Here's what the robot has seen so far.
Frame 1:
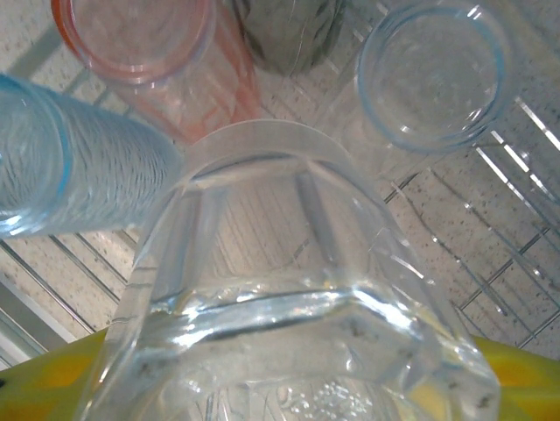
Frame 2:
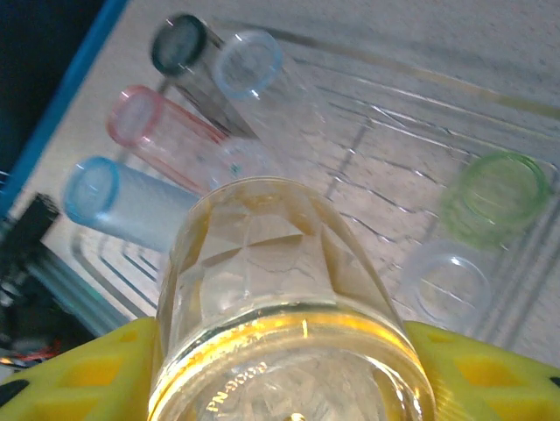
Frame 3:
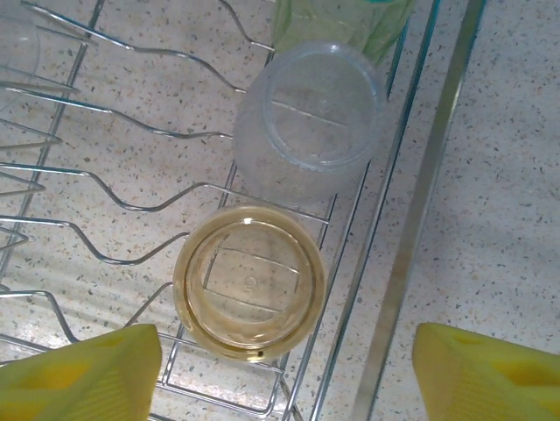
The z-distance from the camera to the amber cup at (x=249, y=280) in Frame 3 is nine inches.
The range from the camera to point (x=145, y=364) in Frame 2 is three inches.
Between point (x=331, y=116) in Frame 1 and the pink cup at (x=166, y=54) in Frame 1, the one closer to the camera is the pink cup at (x=166, y=54) in Frame 1.
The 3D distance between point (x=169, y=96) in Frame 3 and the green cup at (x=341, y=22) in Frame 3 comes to five inches.
